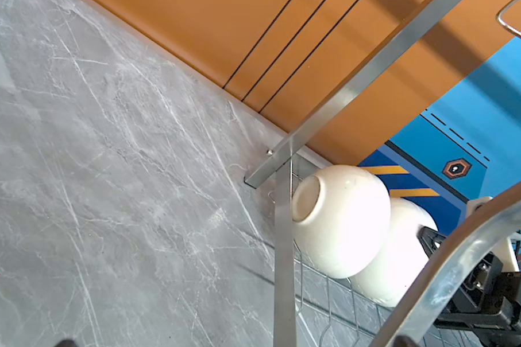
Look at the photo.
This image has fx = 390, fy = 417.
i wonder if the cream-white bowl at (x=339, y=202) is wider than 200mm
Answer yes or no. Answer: no
